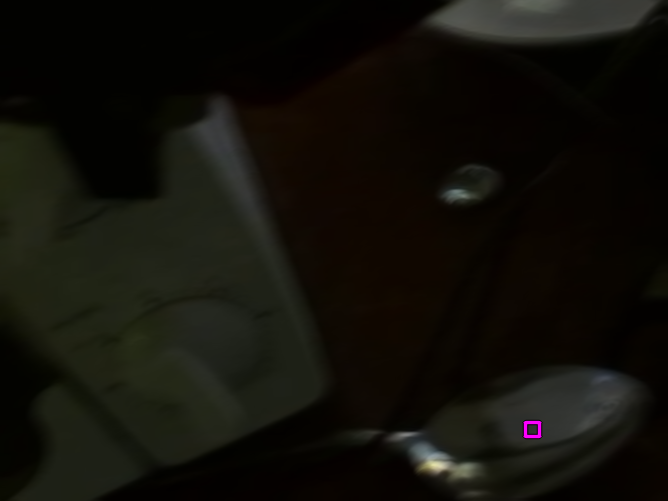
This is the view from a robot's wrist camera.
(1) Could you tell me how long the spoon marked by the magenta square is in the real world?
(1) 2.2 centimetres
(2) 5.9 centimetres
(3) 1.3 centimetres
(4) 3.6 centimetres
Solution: (2)
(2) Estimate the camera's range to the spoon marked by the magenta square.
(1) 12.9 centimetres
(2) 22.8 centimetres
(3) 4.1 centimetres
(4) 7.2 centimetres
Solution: (2)
